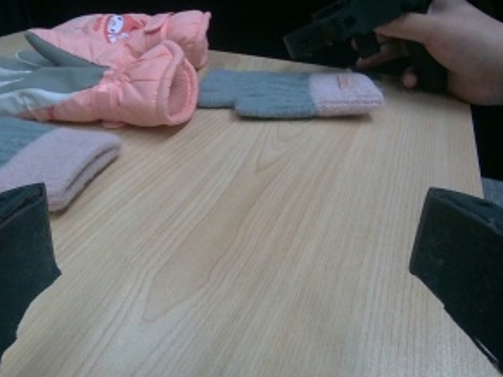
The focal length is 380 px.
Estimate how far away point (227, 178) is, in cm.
24.0
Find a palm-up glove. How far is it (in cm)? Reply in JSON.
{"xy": [139, 92], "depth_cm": 26.8}
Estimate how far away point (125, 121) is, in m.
0.288
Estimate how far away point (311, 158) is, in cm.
26.1
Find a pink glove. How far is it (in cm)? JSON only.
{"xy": [127, 28], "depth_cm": 41.7}
